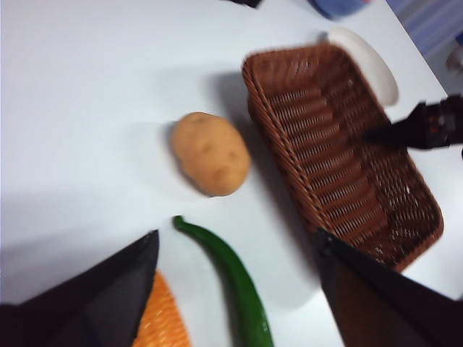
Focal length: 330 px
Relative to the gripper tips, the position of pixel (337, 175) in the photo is higher.
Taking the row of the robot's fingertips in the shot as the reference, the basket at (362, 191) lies above it.
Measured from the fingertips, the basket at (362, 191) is 36.5 centimetres away.
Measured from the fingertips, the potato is 18.4 centimetres away.
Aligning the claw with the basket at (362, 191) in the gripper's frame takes 17.3 centimetres to the right and 10.9 centimetres down.
